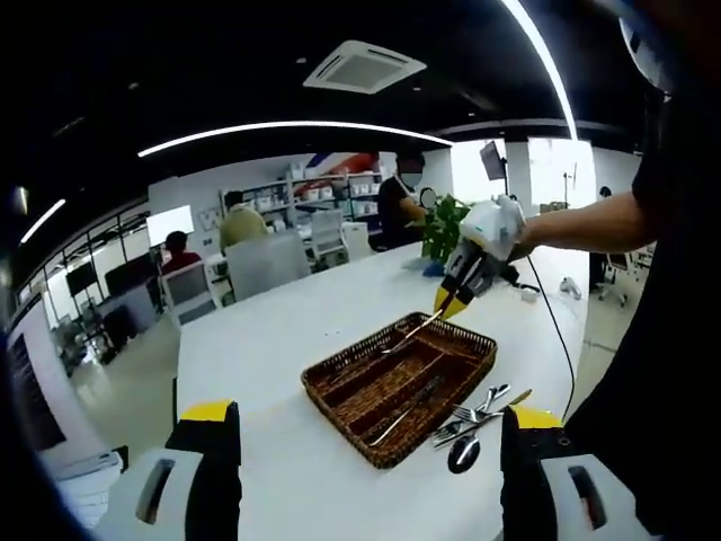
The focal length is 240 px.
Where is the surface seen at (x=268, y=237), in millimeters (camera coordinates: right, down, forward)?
(-588, -304, 1220)

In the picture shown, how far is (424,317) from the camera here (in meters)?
0.62

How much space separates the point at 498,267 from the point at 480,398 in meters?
0.26

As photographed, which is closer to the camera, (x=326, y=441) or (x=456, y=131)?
(x=326, y=441)

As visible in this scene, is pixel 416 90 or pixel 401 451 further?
pixel 416 90

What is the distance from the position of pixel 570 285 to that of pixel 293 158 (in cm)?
530.0

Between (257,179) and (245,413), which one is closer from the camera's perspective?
(245,413)

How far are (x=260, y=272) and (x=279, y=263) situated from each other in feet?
0.40

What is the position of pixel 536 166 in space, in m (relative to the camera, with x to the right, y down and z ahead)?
(3.583, -2.742, 3.745)

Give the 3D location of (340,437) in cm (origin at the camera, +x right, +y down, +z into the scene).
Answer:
(-5.6, 25.0, 34.9)

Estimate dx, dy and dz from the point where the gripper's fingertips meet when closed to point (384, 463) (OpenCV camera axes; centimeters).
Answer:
(1.9, 19.9, 15.4)

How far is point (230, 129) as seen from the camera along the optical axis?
2527 mm

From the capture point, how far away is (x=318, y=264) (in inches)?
117.28

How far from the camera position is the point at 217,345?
650 mm

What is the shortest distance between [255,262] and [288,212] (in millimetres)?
3703

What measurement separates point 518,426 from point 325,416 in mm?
396

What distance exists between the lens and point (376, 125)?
368.8 centimetres

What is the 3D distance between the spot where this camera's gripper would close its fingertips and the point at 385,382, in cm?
36.2

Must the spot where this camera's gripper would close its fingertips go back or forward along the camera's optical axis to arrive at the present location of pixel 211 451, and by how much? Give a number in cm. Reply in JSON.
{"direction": "back", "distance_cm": 6.9}

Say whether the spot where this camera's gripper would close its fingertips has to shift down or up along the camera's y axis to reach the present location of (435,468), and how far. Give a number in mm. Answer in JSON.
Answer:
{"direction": "down", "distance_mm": 218}

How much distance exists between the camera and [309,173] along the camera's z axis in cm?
460.6

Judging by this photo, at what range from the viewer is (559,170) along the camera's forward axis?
3.35 meters

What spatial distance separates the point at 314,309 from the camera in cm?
83.1

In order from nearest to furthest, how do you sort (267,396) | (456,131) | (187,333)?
(267,396), (187,333), (456,131)

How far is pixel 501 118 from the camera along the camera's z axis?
3.20 m

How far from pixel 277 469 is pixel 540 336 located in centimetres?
66.4

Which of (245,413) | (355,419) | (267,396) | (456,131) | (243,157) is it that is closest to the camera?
(355,419)
